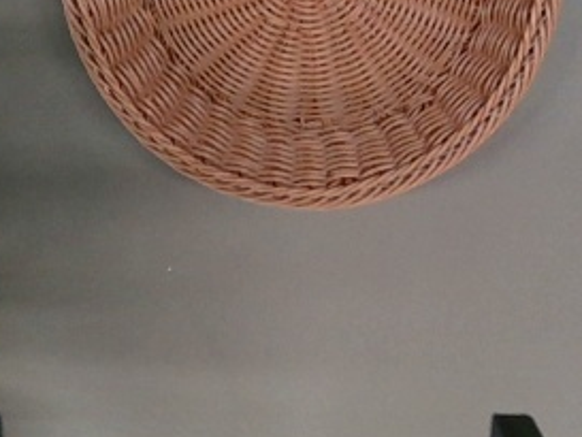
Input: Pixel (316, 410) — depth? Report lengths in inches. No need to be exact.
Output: 26 inches, roughly.
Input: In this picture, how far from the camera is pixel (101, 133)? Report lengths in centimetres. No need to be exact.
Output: About 58 centimetres.
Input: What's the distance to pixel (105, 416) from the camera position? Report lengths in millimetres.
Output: Roughly 676 millimetres.
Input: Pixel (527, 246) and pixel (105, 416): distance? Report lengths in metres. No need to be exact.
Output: Around 0.36 metres.
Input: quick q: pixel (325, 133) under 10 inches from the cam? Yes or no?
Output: no
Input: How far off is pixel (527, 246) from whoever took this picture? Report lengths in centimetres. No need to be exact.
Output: 59 centimetres, roughly.
